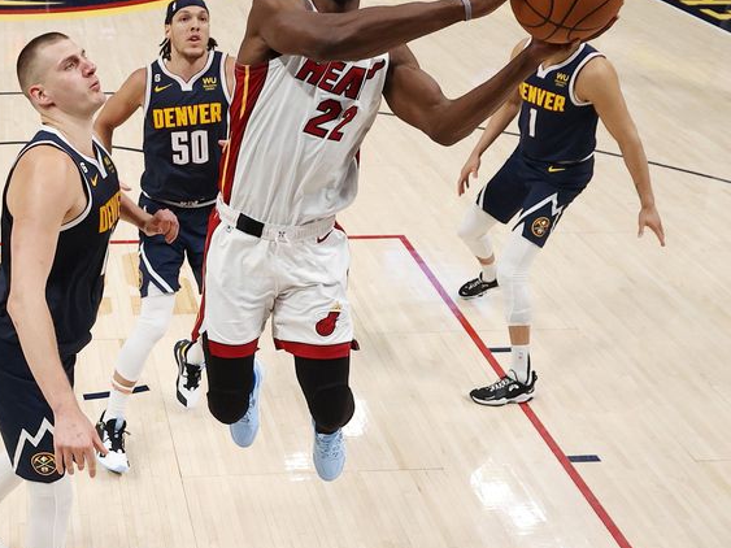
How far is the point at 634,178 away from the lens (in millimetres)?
4714

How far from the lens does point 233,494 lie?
426cm

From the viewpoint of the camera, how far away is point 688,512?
14.9 feet

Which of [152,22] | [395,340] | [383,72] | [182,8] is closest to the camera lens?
[383,72]

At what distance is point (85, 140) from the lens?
2950 mm

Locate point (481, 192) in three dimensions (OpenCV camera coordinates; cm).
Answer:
(55, -40, 526)

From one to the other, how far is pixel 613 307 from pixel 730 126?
3362 mm

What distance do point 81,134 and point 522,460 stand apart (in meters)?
2.61

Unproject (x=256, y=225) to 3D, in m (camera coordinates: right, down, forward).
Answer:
(-0.36, -0.16, 3.43)

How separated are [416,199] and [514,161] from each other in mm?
1983

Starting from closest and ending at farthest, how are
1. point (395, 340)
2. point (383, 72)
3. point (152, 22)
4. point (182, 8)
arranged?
point (383, 72), point (182, 8), point (395, 340), point (152, 22)

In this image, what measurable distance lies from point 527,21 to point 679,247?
15.1 feet

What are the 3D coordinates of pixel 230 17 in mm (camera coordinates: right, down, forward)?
(-1328, -2531, 10180)

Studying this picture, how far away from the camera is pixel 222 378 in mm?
3634

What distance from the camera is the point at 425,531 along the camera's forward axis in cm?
422

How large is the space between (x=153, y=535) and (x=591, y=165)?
2587mm

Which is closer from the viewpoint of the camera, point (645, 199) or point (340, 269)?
point (340, 269)

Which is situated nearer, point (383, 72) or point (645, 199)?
point (383, 72)

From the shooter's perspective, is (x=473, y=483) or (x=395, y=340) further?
(x=395, y=340)

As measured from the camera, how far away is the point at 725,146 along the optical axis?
27.4ft

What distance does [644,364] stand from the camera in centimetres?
554

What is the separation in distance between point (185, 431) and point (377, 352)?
119cm

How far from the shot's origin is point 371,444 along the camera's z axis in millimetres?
4676
